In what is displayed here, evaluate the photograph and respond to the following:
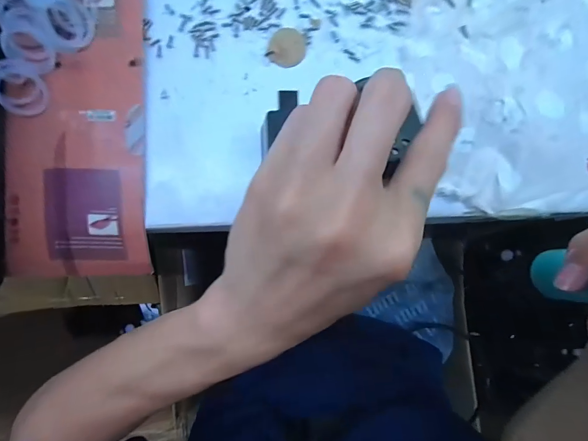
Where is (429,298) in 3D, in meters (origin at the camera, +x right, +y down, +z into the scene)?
(0.177, 0.103, 0.428)

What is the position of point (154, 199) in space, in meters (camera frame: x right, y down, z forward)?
(-0.114, -0.017, 0.261)

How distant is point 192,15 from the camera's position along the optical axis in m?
0.256

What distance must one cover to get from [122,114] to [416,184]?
0.773 feet

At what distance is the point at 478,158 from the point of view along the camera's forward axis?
25.0cm

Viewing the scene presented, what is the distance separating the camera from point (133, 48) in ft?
0.832

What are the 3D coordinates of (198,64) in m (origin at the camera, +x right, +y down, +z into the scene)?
(-0.076, -0.123, 0.258)

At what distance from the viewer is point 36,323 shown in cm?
72.1

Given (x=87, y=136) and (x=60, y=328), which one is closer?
(x=87, y=136)

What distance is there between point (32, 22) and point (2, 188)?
133 mm

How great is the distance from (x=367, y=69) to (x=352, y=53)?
0.017m

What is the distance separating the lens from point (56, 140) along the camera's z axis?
257 millimetres

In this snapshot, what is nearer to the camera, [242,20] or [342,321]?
[242,20]

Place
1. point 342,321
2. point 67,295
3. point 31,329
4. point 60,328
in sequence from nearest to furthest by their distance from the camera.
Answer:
point 342,321 → point 67,295 → point 31,329 → point 60,328

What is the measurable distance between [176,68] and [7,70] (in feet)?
0.404

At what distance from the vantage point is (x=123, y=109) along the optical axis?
25.5 cm

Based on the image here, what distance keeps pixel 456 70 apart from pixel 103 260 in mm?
319

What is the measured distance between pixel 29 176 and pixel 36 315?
644 millimetres

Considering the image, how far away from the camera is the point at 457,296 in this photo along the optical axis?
525 mm

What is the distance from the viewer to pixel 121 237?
26.7 cm

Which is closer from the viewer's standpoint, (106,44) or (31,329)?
(106,44)

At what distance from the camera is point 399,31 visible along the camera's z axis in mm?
252

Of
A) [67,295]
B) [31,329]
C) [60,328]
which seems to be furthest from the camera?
[60,328]
